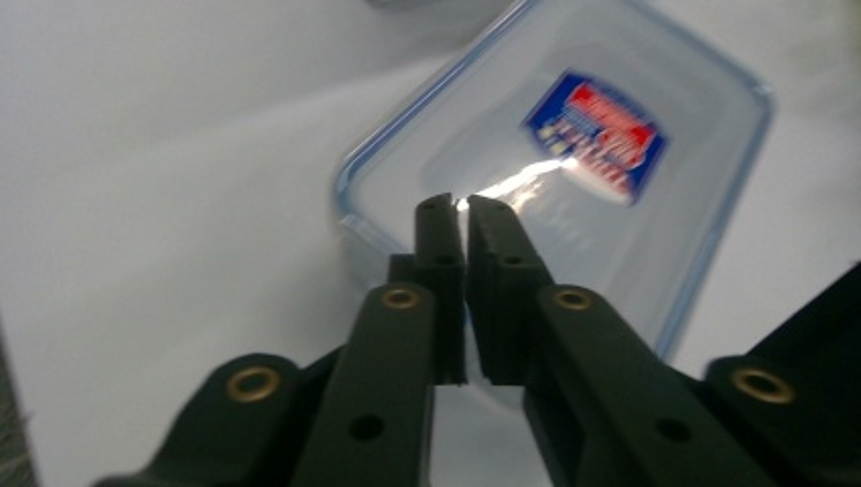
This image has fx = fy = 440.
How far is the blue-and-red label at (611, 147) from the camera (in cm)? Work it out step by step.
Actual size ≈ 4.9 cm
Edge pixels: (549, 95), (647, 177)
Apparent size = sqrt((647 - 549)^2 + (177 - 95)^2) = 128 px
Distance from the camera = focal length * actual size / apparent size = 440 * 4.9 / 128 = 16.8 cm
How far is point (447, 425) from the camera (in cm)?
18.2
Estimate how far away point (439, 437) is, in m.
0.18
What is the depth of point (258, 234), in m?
0.20
